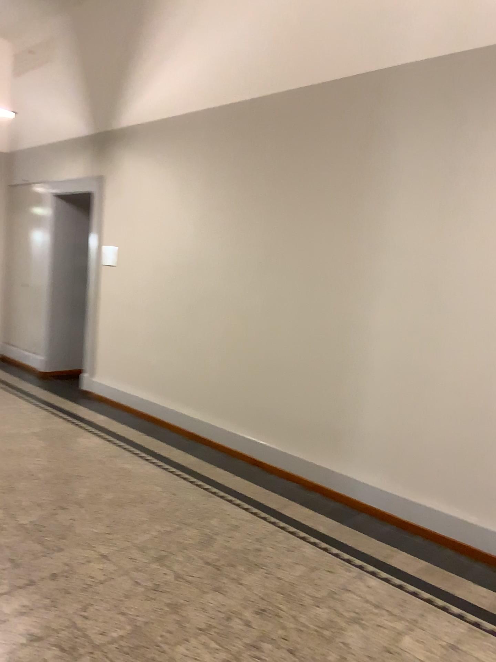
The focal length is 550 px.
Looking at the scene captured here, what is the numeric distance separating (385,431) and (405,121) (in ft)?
6.84

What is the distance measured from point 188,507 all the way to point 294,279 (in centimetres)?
188

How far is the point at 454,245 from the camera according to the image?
3.40 metres

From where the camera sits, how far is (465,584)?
115 inches

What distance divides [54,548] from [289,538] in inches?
52.6

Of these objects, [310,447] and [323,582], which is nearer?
[323,582]

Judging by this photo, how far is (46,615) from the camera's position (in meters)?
2.43

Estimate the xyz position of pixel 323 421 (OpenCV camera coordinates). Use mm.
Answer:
(572, 737, 4145)

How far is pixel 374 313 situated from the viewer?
3816 mm

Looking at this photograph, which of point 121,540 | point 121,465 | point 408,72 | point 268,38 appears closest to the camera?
point 121,540

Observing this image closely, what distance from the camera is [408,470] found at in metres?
3.64

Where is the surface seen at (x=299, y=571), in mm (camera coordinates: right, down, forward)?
(282, 1326, 2943)

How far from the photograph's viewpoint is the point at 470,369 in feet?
10.9

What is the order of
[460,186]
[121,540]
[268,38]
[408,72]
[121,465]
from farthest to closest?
1. [268,38]
2. [121,465]
3. [408,72]
4. [460,186]
5. [121,540]

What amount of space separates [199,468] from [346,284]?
183 centimetres

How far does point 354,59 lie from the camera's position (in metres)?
3.92

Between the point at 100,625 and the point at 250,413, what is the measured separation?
8.08 ft

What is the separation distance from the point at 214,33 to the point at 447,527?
4.47m

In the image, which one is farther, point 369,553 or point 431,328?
point 431,328

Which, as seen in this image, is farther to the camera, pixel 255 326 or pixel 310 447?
pixel 255 326

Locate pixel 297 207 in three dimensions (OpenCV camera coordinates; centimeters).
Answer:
(39, -92, 432)

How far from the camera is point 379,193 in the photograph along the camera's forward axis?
3.78m

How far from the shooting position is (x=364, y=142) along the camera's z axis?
3.87 meters
